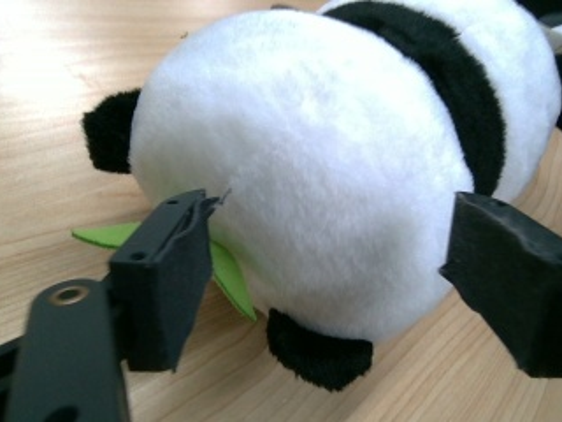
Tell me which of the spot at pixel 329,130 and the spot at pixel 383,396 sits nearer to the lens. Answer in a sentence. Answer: The spot at pixel 329,130 is closest.
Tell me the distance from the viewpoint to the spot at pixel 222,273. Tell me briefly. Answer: 12.3 centimetres, roughly.
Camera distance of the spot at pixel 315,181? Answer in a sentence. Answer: I'd say 11.3 centimetres.
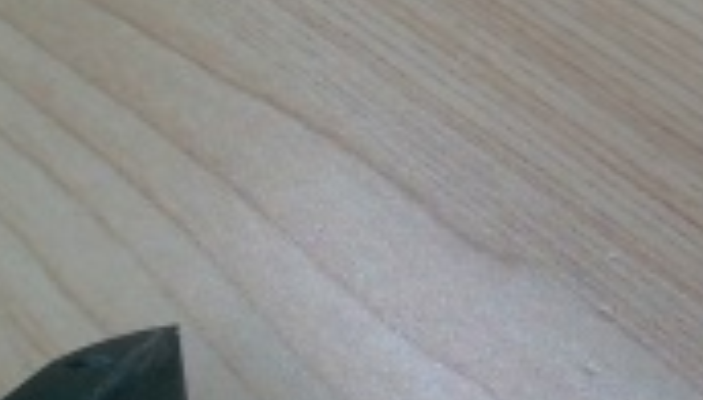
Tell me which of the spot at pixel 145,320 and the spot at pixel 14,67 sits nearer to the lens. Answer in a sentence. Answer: The spot at pixel 145,320 is closest.
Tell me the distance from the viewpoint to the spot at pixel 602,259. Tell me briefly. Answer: 11.0 centimetres, roughly.
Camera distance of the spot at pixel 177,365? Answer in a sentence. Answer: I'd say 8.4 centimetres.
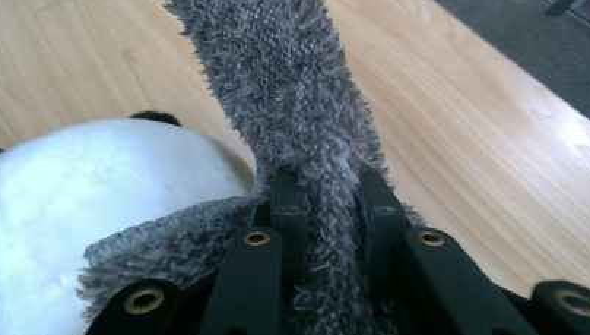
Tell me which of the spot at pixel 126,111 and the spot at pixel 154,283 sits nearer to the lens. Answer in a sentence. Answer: The spot at pixel 154,283 is closest.
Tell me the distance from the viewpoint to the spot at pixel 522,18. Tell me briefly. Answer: 111.5 centimetres, roughly.
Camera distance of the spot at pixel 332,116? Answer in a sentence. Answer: I'd say 9.2 centimetres.
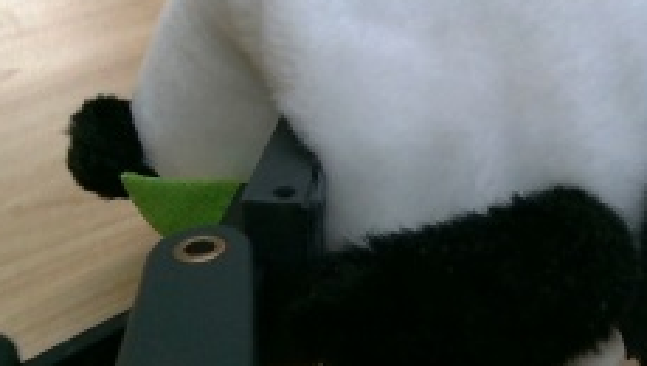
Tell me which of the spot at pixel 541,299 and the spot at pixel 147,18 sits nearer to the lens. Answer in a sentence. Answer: The spot at pixel 541,299 is closest.
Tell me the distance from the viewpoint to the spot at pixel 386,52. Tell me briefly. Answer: 9.9 centimetres, roughly.
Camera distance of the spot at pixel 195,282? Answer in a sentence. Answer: I'd say 7.0 centimetres.
